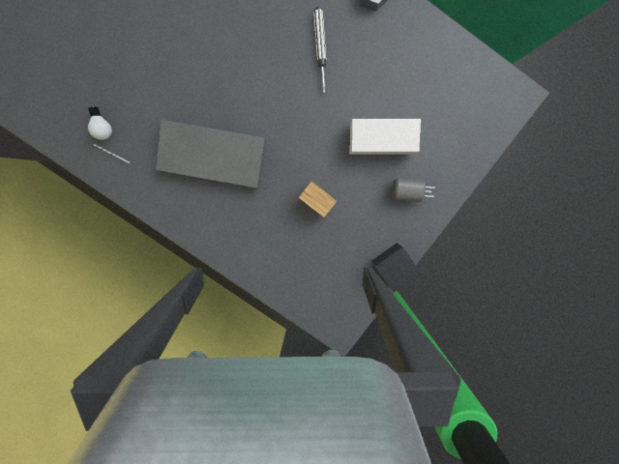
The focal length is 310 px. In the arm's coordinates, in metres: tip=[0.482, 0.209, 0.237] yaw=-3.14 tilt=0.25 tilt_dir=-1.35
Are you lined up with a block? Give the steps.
Block: pixel (317, 199)
Spot straight below the gripper: (309, 215)
Error right in the image ≈ 0.013 m
Error up in the image ≈ 0.027 m
Image right, in the arm's axes = (cos(yaw), sin(yaw)) = (cos(-3.14), sin(-3.14)) = (-1.000, -0.002)
Image up, in the arm's axes = (-sin(yaw), cos(yaw)) = (0.002, -1.000)
Move = error right × image right + error up × image up = 0.013 × (-1.000, -0.002) + 0.027 × (0.002, -1.000) = (-0.013, -0.027) m
New position = tip + move = (0.482, 0.209) + (-0.013, -0.027) = (0.469, 0.182) m
Length of the move = √((-0.013)² + (-0.027)²) = 0.030 m
Lined up (within 0.02 m)? 0.030 ≥ 0.02, so no
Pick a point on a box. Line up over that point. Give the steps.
Box: pixel (211, 154)
Spot straight below the gripper: (309, 215)
Error right in the image ≈ -0.144 m
Error up in the image ≈ 0.091 m
Image right, in the arm's axes = (cos(yaw), sin(yaw)) = (cos(-3.14), sin(-3.14)) = (-1.000, -0.002)
Image up, in the arm's axes = (-sin(yaw), cos(yaw)) = (0.002, -1.000)
Move = error right × image right + error up × image up = -0.144 × (-1.000, -0.002) + 0.091 × (0.002, -1.000) = (0.144, -0.091) m
New position = tip + move = (0.482, 0.209) + (0.144, -0.091) = (0.626, 0.118) m
Length of the move = √(0.144² + (-0.091)²) = 0.170 m
Lined up before the move (within 0.02 m)? 0.170 ≥ 0.02, so no
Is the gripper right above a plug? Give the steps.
Plug: pixel (409, 189)
Spot straight below the gripper: (309, 215)
Error right in the image ≈ 0.144 m
Error up in the image ≈ 0.041 m
Image right, in the arm's axes = (cos(yaw), sin(yaw)) = (cos(-3.14), sin(-3.14)) = (-1.000, -0.002)
Image up, in the arm's axes = (-sin(yaw), cos(yaw)) = (0.002, -1.000)
Move = error right × image right + error up × image up = 0.144 × (-1.000, -0.002) + 0.041 × (0.002, -1.000) = (-0.144, -0.041) m
New position = tip + move = (0.482, 0.209) + (-0.144, -0.041) = (0.338, 0.168) m
Length of the move = √((-0.144)² + (-0.041)²) = 0.150 m
Lined up (within 0.02 m)? 0.150 ≥ 0.02, so no
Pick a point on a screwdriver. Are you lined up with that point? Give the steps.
Screwdriver: pixel (320, 41)
Spot straight below the gripper: (309, 215)
Error right in the image ≈ 0.014 m
Error up in the image ≈ 0.248 m
Image right, in the arm's axes = (cos(yaw), sin(yaw)) = (cos(-3.14), sin(-3.14)) = (-1.000, -0.002)
Image up, in the arm's axes = (-sin(yaw), cos(yaw)) = (0.002, -1.000)
Move = error right × image right + error up × image up = 0.014 × (-1.000, -0.002) + 0.248 × (0.002, -1.000) = (-0.014, -0.248) m
New position = tip + move = (0.482, 0.209) + (-0.014, -0.248) = (0.468, -0.039) m
Length of the move = √((-0.014)² + (-0.248)²) = 0.248 m
Lined up (within 0.02 m)? 0.248 ≥ 0.02, so no
